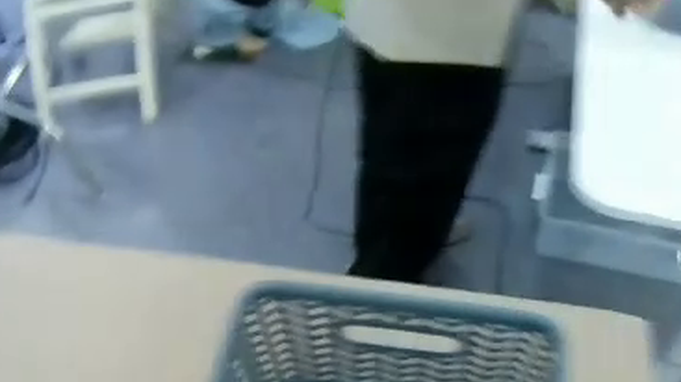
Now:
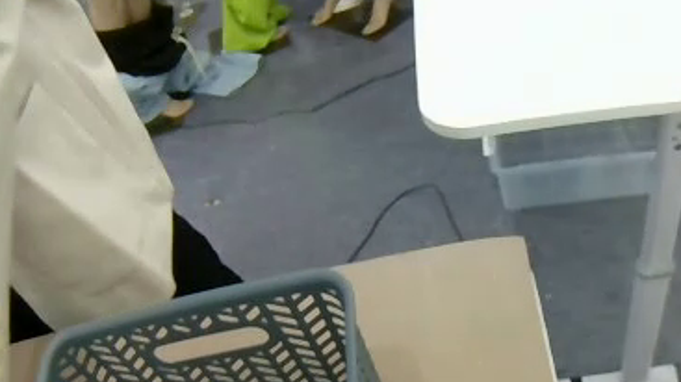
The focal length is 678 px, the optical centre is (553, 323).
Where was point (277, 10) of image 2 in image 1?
out of view
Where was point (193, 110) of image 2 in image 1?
[267, 51]
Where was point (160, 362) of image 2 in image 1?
[342, 337]
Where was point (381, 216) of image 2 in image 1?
hidden
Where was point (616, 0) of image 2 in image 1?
out of view
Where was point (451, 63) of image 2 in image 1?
[604, 140]
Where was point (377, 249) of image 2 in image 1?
hidden
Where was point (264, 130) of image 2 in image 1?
[327, 97]
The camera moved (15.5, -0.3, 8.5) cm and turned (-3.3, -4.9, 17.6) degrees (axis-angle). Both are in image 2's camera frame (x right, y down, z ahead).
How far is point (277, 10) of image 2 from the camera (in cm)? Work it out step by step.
In image 1: out of view, so can't triangulate
Depth ≈ 209.0 cm
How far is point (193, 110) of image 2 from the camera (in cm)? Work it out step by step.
In image 1: (267, 51)
Lens distortion: too large to triangulate
Depth ≈ 199.5 cm
